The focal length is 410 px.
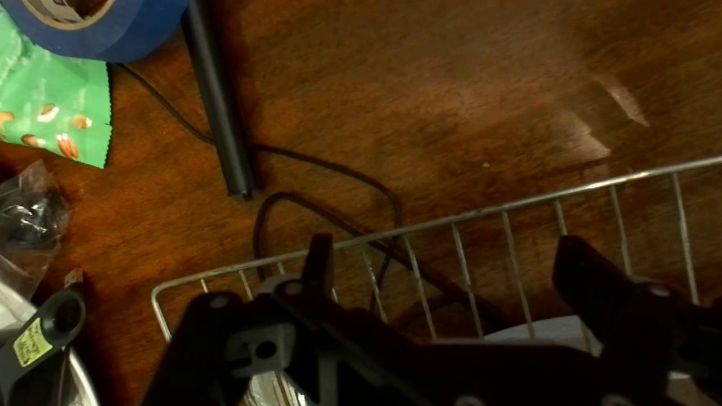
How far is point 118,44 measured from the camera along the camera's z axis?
19.9cm

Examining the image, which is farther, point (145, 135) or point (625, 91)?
point (145, 135)

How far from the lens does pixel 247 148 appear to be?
8.90 inches

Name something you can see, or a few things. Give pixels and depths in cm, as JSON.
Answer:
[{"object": "rack", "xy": [480, 213], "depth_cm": 22.1}]

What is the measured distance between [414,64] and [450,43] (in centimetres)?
2.0

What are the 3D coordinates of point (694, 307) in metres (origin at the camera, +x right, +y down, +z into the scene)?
(0.092, 0.029, 0.116)

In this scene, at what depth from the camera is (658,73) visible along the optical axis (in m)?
0.19

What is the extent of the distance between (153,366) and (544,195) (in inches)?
10.42

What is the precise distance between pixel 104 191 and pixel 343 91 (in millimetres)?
167

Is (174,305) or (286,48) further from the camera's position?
(174,305)

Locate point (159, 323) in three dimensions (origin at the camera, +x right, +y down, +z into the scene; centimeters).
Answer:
(-13.2, 7.7, 26.8)

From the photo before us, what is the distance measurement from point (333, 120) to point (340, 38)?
44mm

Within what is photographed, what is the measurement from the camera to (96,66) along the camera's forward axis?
0.806 ft

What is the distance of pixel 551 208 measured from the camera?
0.700 feet

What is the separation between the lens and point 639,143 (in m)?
0.20

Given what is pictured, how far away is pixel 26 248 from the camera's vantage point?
24.7 centimetres

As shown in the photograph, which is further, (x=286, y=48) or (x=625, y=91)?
(x=286, y=48)

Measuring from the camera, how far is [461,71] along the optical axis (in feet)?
0.70
